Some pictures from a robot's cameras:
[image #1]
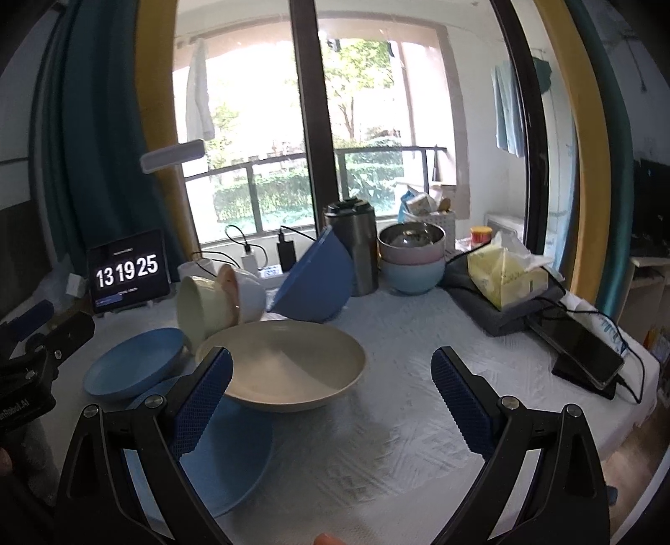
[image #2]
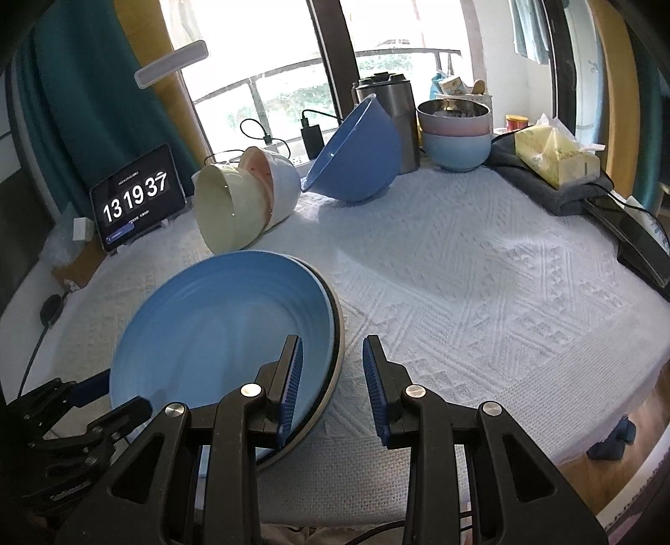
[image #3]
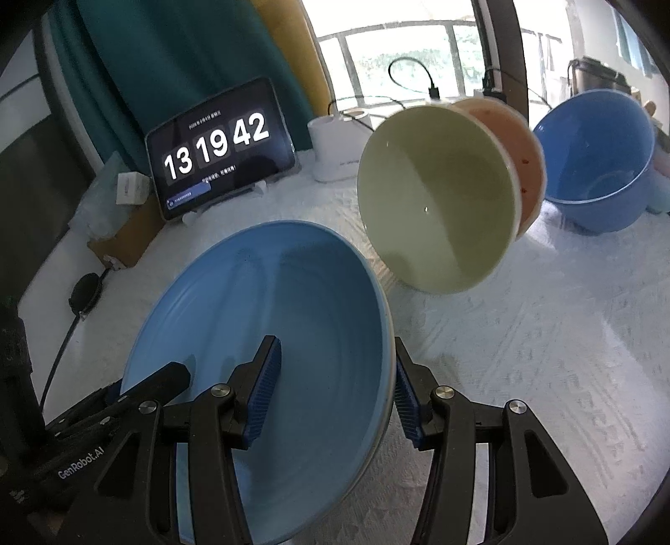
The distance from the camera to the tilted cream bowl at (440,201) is 18.7 cm.
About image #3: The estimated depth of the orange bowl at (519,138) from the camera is 11.5 cm.
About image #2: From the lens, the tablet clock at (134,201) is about 42.7 cm away.
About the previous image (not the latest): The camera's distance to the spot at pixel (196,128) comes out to 43.0 cm.
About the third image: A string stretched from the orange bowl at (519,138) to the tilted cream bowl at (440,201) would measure 8.5 cm.
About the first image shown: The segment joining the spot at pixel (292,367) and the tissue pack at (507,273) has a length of 30.7 cm.
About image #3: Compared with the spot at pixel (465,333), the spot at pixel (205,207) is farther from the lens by 22.9 cm.
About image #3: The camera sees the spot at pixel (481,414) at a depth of 6.5 cm.
